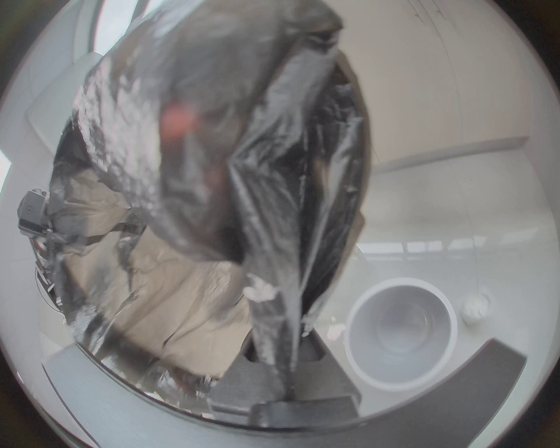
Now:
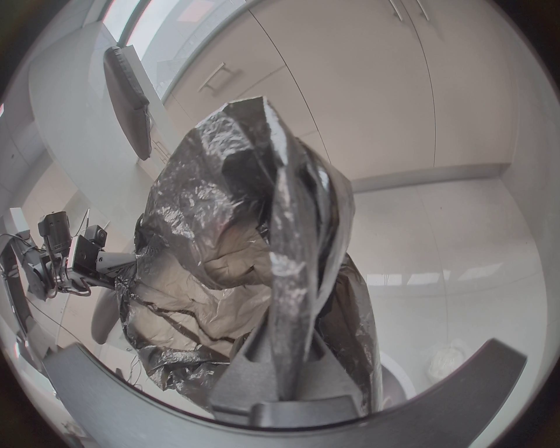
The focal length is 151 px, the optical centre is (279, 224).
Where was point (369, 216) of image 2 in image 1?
[409, 191]
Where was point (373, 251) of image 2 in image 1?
[415, 222]
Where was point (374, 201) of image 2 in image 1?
[412, 177]
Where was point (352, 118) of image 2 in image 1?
[388, 109]
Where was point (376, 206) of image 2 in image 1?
[414, 181]
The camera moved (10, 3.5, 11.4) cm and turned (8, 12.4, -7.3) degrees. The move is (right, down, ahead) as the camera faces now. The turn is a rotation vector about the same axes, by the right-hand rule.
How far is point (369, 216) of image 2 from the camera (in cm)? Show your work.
Same point in image 1: (409, 191)
Lens distortion: too large to triangulate
Depth ≈ 53.2 cm
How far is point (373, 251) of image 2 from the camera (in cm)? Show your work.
Same point in image 1: (415, 222)
Lens distortion: too large to triangulate
Depth ≈ 44.3 cm
